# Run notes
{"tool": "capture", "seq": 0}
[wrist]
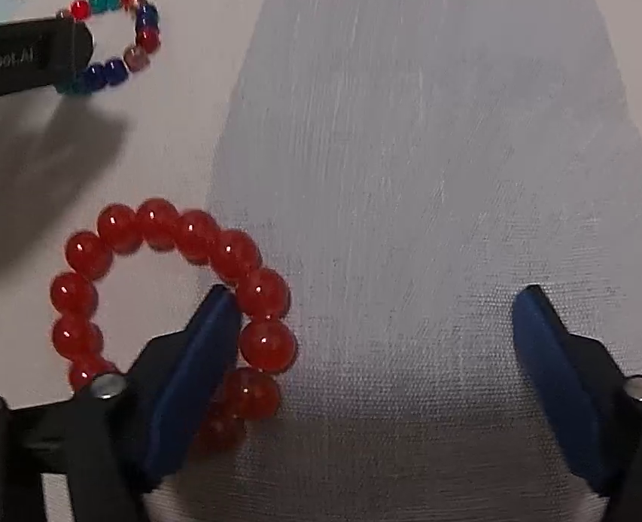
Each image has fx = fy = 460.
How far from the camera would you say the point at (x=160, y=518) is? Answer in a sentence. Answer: It's 104 mm away.
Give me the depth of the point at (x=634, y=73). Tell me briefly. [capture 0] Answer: About 143 mm from the camera.
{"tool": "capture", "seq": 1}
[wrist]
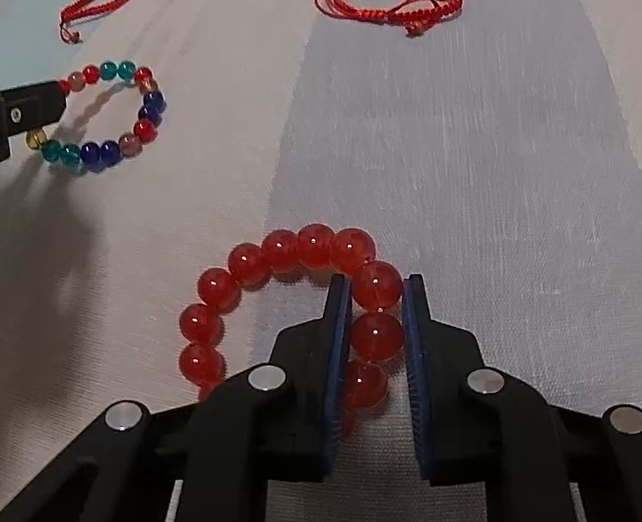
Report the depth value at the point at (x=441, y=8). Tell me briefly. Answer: Estimated at 198 mm.
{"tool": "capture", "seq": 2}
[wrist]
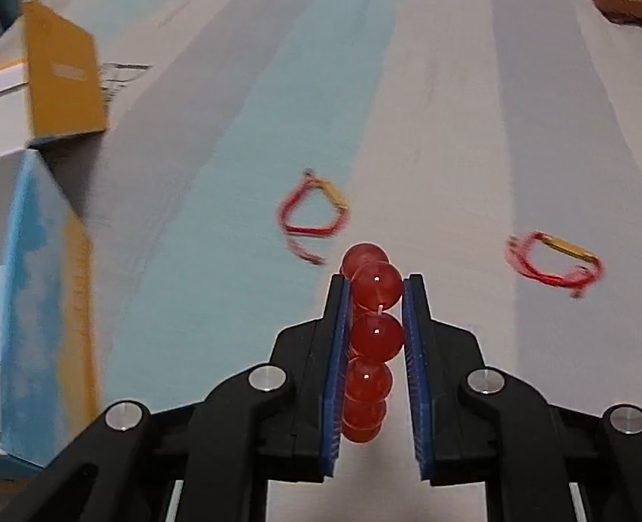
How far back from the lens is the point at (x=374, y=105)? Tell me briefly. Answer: Roughly 488 mm from the viewpoint.
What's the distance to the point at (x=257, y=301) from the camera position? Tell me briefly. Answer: 353 mm, roughly.
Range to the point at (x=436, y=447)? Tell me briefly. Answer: Looks like 68 mm.
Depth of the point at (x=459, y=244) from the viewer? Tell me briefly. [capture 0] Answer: About 125 mm from the camera.
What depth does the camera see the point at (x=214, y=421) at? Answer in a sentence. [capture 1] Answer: The point at (x=214, y=421) sits about 72 mm away.
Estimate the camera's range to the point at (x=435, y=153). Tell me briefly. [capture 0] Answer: Estimated at 136 mm.
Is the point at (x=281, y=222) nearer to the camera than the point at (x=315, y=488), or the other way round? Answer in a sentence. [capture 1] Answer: That's the point at (x=315, y=488).
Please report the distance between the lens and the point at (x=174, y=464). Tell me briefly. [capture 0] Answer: Looks like 78 mm.
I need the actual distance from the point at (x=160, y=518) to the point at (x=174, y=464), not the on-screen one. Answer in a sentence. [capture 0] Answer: I get 44 mm.
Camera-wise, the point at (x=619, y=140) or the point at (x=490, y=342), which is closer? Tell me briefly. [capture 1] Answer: Should be the point at (x=490, y=342).
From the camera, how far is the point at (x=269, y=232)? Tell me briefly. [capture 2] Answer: Approximately 391 mm.
